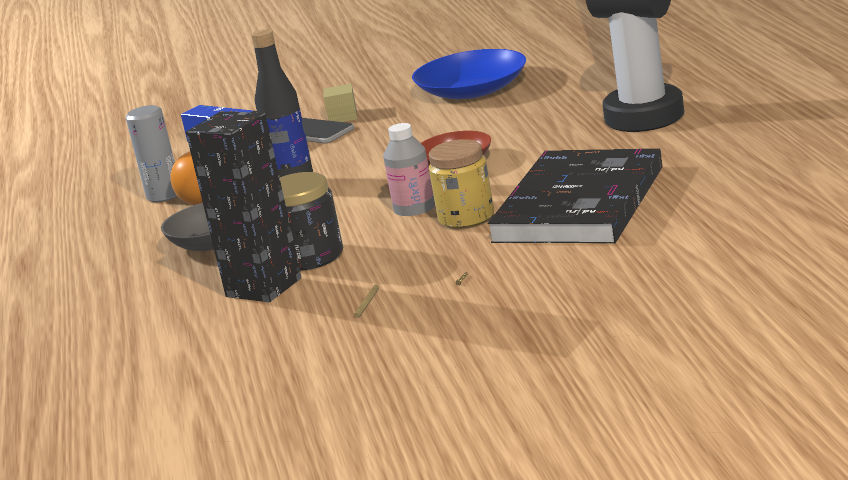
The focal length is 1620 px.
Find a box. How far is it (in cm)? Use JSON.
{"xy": [244, 205], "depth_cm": 192.6}
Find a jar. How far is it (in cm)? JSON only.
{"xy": [312, 219], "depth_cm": 201.7}
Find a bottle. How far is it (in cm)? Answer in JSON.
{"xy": [280, 108], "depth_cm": 224.9}
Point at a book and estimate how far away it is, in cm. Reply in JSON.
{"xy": [577, 196], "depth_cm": 204.5}
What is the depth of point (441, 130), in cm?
243.8
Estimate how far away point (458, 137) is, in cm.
233.5
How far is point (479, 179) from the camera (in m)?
2.059
